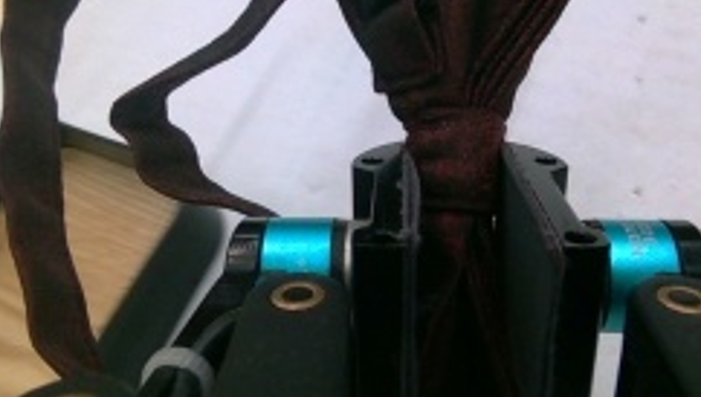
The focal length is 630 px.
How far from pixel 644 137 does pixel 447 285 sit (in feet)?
0.450

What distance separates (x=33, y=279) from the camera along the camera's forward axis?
0.105m

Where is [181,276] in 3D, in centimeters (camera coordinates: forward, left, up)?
(21.3, 5.5, -2.6)

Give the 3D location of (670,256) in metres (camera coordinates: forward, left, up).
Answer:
(0.072, -0.038, -0.007)

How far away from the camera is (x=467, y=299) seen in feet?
0.295

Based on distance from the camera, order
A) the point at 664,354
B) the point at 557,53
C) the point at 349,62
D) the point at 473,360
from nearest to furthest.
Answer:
1. the point at 664,354
2. the point at 473,360
3. the point at 557,53
4. the point at 349,62

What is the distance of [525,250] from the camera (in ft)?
0.261

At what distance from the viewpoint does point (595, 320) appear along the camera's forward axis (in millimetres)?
73

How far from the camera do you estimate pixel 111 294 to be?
22.3cm

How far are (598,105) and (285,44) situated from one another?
0.422 feet

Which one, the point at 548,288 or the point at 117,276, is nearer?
the point at 548,288

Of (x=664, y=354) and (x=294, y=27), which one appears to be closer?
(x=664, y=354)

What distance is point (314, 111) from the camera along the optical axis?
0.795 ft

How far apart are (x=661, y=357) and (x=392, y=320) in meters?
0.030

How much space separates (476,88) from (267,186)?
149 millimetres

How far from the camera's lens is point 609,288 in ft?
0.238

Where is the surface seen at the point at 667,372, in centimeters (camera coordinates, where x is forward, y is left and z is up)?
(5.8, -3.0, -1.6)

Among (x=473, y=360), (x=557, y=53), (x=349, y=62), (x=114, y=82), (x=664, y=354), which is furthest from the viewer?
(x=114, y=82)

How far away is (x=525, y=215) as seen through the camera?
80 mm

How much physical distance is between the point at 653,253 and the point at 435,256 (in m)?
0.030

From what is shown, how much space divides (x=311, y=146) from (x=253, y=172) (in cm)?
2.4

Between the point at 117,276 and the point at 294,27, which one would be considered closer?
the point at 117,276

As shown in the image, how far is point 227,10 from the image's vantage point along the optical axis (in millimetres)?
283
